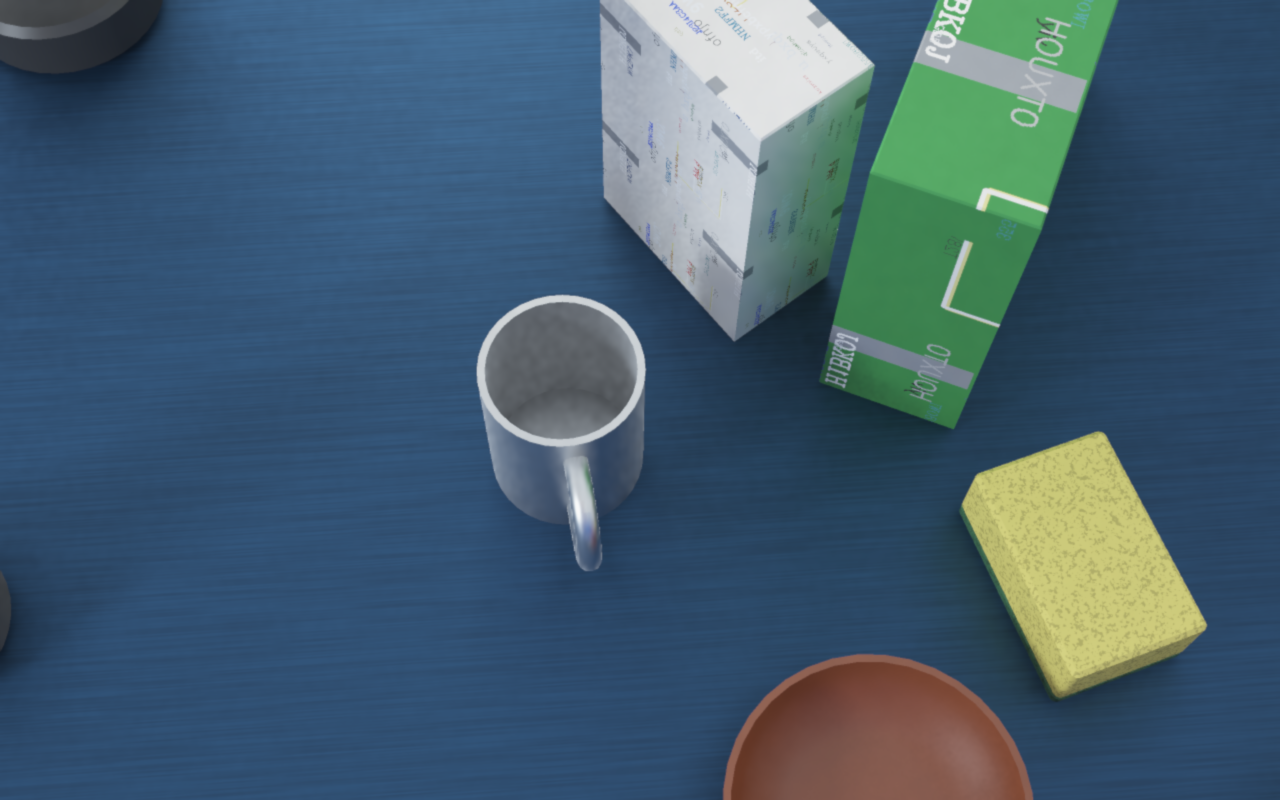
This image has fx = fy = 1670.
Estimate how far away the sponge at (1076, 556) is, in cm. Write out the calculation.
Actual size ≈ 9.7 cm
Edges: (1028, 456), (1133, 672)
Apparent size = √((1133 - 1028)² + (672 - 456)²) = 240 px
Distance from the camera = focal length × actual size / apparent size = 1670 × 9.7 / 240 = 67.5 cm
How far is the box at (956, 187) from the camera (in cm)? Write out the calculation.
Actual size ≈ 6.3 cm
Edges: (875, 160), (1045, 217)
Apparent size = √((1045 - 875)² + (217 - 160)²) = 179 px
Distance from the camera = focal length × actual size / apparent size = 1670 × 6.3 / 179 = 58.8 cm
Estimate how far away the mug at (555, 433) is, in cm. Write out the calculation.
Actual size ≈ 6.4 cm
Edges: (487, 433), (643, 433)
Apparent size = 643 - 487 = 156 px
Distance from the camera = focal length × actual size / apparent size = 1670 × 6.4 / 156 = 68.5 cm
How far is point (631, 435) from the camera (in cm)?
67.8
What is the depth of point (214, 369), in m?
0.76
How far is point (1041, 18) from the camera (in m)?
0.63
